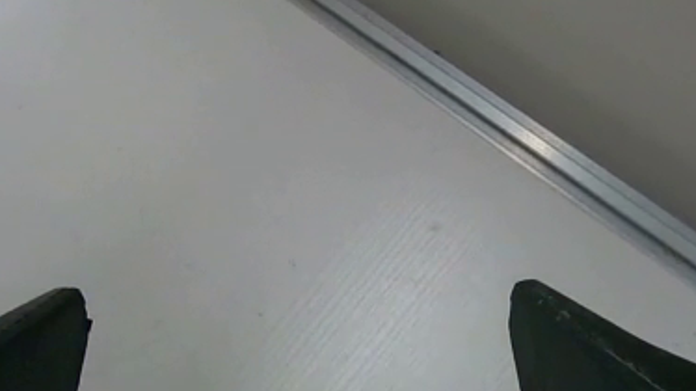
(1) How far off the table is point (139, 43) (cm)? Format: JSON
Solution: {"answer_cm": 0.0}
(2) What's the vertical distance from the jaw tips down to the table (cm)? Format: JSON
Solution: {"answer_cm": 29.6}
